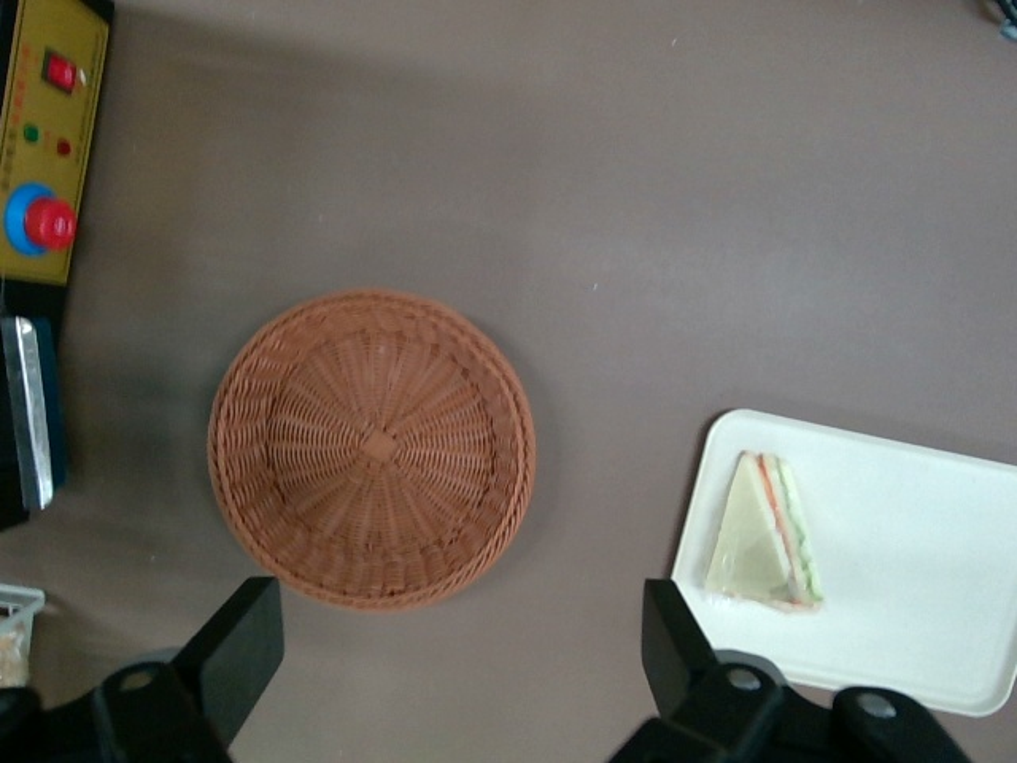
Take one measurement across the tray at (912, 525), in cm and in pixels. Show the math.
Real size ≈ 26.5 cm
Opposite edges: (830, 689), (884, 439)
Size in the image = sqrt((884 - 830)^2 + (689 - 439)^2) = 256 px
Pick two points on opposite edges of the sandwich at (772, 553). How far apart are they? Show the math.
Real size ≈ 12.6 cm
Opposite edges: (760, 601), (793, 479)
Size in the image = sqrt((793 - 760)^2 + (601 - 479)^2) = 126 px
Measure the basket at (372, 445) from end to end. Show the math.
Real size ≈ 29.0 cm
Opposite edges: (208, 450), (534, 450)
Size in the image = 534 - 208 = 326 px
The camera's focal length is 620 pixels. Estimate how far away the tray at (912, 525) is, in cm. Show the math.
Distance from the camera = focal length * real size / size in the image = 620 * 26.5 / 256 = 64.2 cm
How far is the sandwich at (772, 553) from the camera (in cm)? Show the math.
Distance from the camera = focal length * real size / size in the image = 620 * 12.6 / 126 = 62.0 cm
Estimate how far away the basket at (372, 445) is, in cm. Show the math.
Distance from the camera = focal length * real size / size in the image = 620 * 29.0 / 326 = 55.2 cm
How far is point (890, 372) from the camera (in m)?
0.60
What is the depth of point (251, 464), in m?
0.57
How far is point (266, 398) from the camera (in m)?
0.57
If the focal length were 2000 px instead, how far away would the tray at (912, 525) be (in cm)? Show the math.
Distance from the camera = focal length * real size / size in the image = 2000 * 26.5 / 256 = 207.0 cm
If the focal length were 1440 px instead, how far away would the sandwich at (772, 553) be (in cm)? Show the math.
Distance from the camera = focal length * real size / size in the image = 1440 * 12.6 / 126 = 144.0 cm
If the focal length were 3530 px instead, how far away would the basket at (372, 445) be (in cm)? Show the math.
Distance from the camera = focal length * real size / size in the image = 3530 * 29.0 / 326 = 314.0 cm
